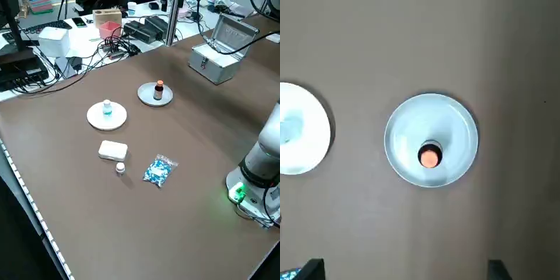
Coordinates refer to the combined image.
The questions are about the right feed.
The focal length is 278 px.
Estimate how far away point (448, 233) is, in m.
0.61
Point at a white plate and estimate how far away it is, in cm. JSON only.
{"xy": [308, 102], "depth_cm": 54.3}
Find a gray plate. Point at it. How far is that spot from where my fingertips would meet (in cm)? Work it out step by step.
Where the fingertips would meet: at (407, 264), depth ~ 15.6 cm
Gray plate: at (457, 117), depth ~ 54.6 cm
Ahead = object depth - fingertip depth = 54.6 - 15.6 = 39.0 cm
Right of the fingertips ~ 7.8 cm
Down from the fingertips ~ -16.3 cm
Straight-line distance = sqrt(ahead**2 + right**2 + down**2) = sqrt(39.0**2 + 7.8**2 + (-16.3)**2) = 43.0 cm
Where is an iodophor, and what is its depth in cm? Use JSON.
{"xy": [430, 154], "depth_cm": 46.7}
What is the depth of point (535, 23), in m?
0.50
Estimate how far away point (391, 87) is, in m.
0.54
